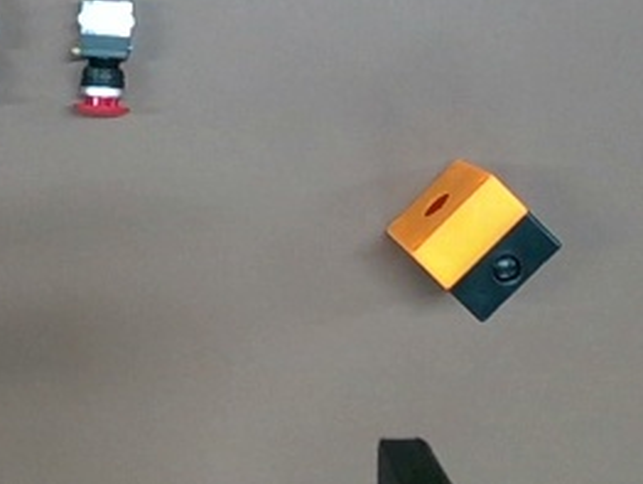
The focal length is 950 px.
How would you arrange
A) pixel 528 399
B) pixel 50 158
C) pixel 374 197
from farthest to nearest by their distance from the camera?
pixel 528 399 > pixel 374 197 > pixel 50 158

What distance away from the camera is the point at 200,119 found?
657 millimetres

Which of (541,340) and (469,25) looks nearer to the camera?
(469,25)

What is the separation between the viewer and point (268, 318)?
2.287 ft

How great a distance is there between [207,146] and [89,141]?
83 mm

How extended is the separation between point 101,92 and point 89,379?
212 millimetres

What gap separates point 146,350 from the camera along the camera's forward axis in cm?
68.8

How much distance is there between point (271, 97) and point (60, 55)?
0.150m

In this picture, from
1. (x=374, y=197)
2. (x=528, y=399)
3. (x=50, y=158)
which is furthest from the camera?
(x=528, y=399)

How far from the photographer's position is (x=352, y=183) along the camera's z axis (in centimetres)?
68.4

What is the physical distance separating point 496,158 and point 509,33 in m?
0.088

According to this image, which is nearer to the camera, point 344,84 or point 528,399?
point 344,84

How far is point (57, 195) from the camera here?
65.3 cm

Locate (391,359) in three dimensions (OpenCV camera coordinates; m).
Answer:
(0.047, 0.083, 0.718)

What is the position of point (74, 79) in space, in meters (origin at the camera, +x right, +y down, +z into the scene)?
(-0.171, -0.111, 0.637)

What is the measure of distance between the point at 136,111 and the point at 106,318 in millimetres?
150

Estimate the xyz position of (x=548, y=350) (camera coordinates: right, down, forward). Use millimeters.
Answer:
(159, 75, 734)

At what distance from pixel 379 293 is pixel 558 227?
0.444ft

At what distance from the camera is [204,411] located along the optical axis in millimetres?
706

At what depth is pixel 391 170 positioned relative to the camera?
686 mm

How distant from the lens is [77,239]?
0.662 meters

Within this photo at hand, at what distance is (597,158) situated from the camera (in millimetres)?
707
